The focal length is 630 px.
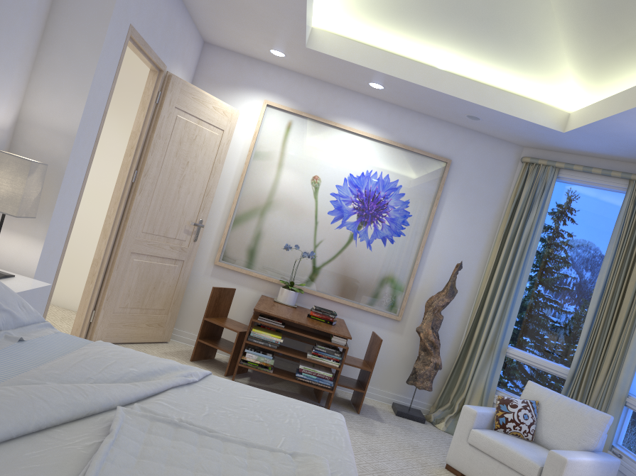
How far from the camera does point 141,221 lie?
4.63m

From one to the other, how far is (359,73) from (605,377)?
9.57 ft

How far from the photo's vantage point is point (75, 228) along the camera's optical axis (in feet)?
17.6

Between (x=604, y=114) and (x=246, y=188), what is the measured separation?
283 cm

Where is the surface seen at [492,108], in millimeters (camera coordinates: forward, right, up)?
(4605, 1275, 945)

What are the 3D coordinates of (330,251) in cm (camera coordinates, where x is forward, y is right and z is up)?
(542, 10, -12)

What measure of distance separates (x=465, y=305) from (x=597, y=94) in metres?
2.04

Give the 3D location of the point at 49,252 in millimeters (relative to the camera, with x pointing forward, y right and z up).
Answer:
(3395, -1433, -81)

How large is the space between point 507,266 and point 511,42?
6.01 ft

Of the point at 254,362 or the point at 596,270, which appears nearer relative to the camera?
the point at 254,362

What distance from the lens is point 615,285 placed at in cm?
472

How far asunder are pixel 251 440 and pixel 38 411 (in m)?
0.69

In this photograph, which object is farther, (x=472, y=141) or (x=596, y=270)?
(x=472, y=141)

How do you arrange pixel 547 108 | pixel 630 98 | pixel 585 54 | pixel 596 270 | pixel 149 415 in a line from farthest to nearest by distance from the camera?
pixel 596 270 → pixel 547 108 → pixel 585 54 → pixel 630 98 → pixel 149 415

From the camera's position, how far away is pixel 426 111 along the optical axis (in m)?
5.30

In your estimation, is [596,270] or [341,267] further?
[341,267]

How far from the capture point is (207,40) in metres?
5.29

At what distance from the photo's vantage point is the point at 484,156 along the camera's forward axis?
17.9 ft

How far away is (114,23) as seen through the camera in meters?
3.33

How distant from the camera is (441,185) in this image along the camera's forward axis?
17.8ft

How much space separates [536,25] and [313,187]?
2.16m

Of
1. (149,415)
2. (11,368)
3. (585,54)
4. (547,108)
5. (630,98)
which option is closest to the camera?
(149,415)

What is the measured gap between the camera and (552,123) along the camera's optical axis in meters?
4.62
